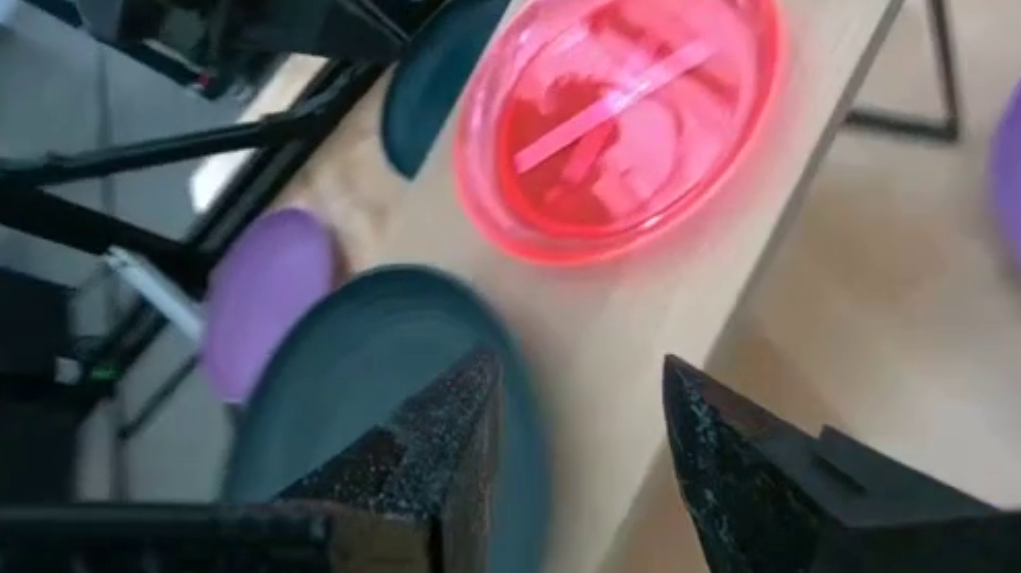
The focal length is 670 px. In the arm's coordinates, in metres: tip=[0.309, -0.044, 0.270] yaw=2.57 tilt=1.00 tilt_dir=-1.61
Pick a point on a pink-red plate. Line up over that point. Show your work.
Pink-red plate: at (628, 91)
Spot straight below the gripper: (900, 498)
Offset right in the image ≈ -0.047 m
Offset up in the image ≈ 0.164 m
Image right, in the arm's axes = (cos(yaw), sin(yaw)) = (cos(2.57), sin(2.57)) = (-0.841, 0.541)
Image up, in the arm's axes = (-sin(yaw), cos(yaw)) = (-0.541, -0.841)
Move = offset right × image right + offset up × image up = -0.047 × (-0.841, 0.541) + 0.164 × (-0.541, -0.841) = (-0.049, -0.163) m
New position = tip + move = (0.309, -0.044) + (-0.049, -0.163) = (0.260, -0.207) m
Length of the move = √((-0.049)² + (-0.163)²) = 0.170 m
Lined up already (within 0.02 m)? 0.170 ≥ 0.02, so no
